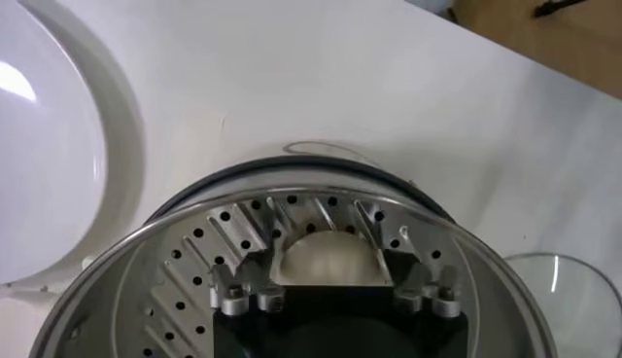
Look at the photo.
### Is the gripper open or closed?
The gripper is open, with its fingers apart.

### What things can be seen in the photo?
Metal steamer, off-white bun, white plate, clear round lid, white table, gripper

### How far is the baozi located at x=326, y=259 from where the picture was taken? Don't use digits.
Twenty-two centimetres.

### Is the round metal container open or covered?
It is open at the top.

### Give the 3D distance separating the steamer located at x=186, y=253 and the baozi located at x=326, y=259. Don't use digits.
Ten centimetres.

